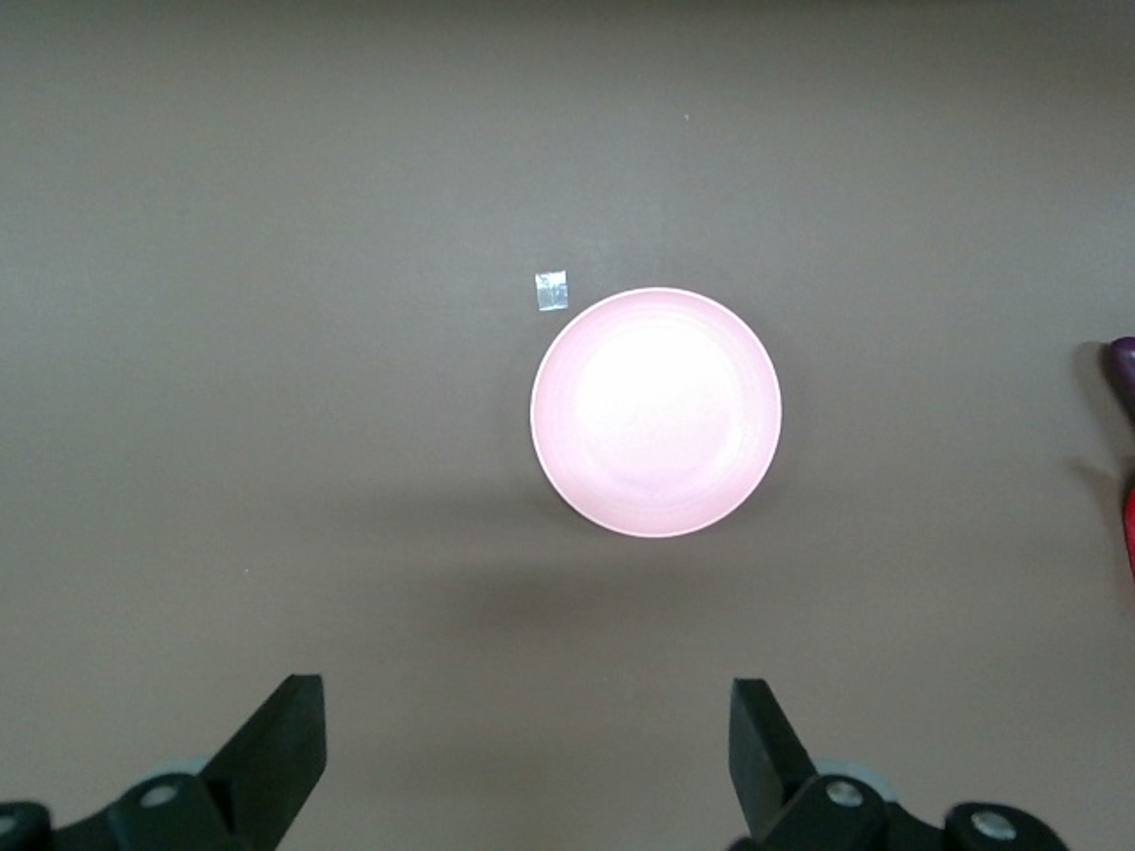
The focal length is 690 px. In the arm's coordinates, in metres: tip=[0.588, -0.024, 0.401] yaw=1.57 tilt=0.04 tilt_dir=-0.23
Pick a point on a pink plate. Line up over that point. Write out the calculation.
Pink plate: at (657, 390)
Where the gripper would land: (565, 446)
Gap right in the picture ≈ 0.074 m
Gap up in the picture ≈ 0.043 m
Picture right, in the arm's axes = (cos(yaw), sin(yaw)) = (cos(1.57), sin(1.57)) = (0.001, 1.000)
Picture up, in the arm's axes = (-sin(yaw), cos(yaw)) = (-1.000, 0.001)
Move = gap right × picture right + gap up × picture up = 0.074 × (0.001, 1.000) + 0.043 × (-1.000, 0.001) = (-0.043, 0.074) m
Goal = tip + move = (0.588, -0.024) + (-0.043, 0.074) = (0.545, 0.050) m
Length of the move = √((-0.043)² + 0.074²) = 0.086 m
Already lined up (within 0.02 m)? 0.086 ≥ 0.02, so no
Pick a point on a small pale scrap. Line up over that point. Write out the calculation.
Small pale scrap: at (550, 282)
Where the gripper would land: (565, 446)
Gap right in the picture ≈ -0.010 m
Gap up in the picture ≈ 0.131 m
Picture right, in the arm's axes = (cos(yaw), sin(yaw)) = (cos(1.57), sin(1.57)) = (0.001, 1.000)
Picture up, in the arm's axes = (-sin(yaw), cos(yaw)) = (-1.000, 0.001)
Move = gap right × picture right + gap up × picture up = -0.010 × (0.001, 1.000) + 0.131 × (-1.000, 0.001) = (-0.131, -0.010) m
Goal = tip + move = (0.588, -0.024) + (-0.131, -0.010) = (0.457, -0.034) m
Length of the move = √((-0.131)² + (-0.010)²) = 0.131 m
Already lined up (within 0.02 m)? 0.131 ≥ 0.02, so no
